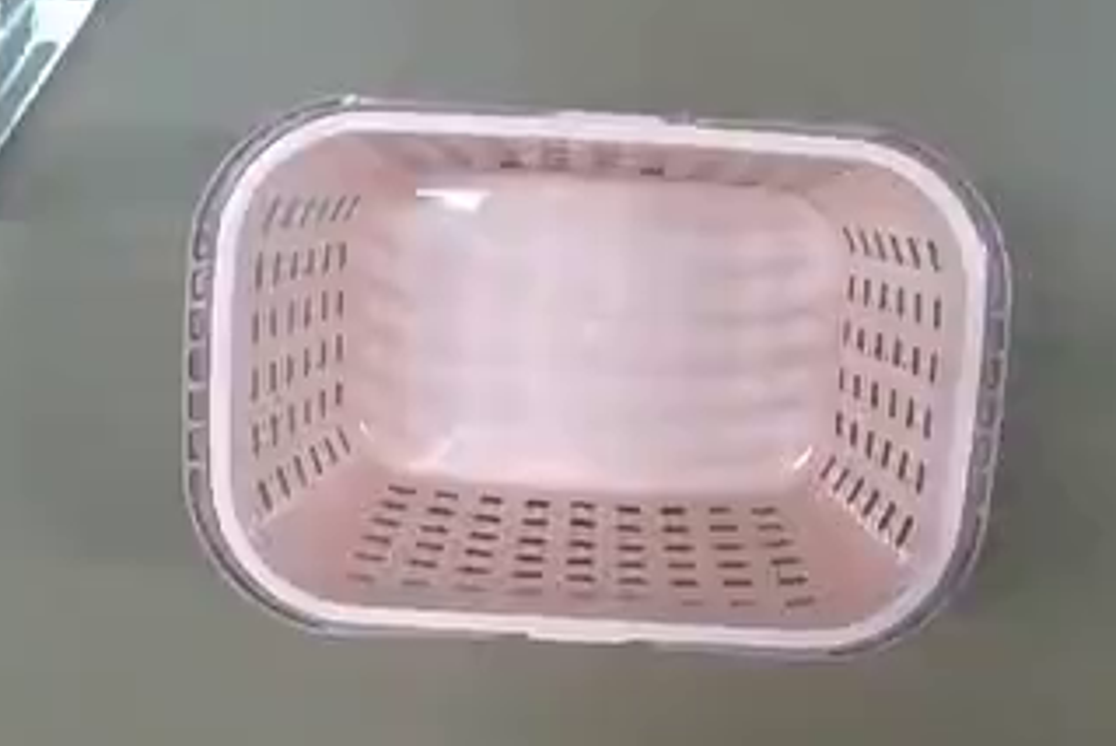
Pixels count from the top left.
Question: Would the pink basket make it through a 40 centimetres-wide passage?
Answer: yes

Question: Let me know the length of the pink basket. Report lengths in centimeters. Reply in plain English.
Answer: Maybe 29.8 centimetres.

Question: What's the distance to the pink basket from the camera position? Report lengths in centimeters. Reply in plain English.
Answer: Around 67.1 centimetres.

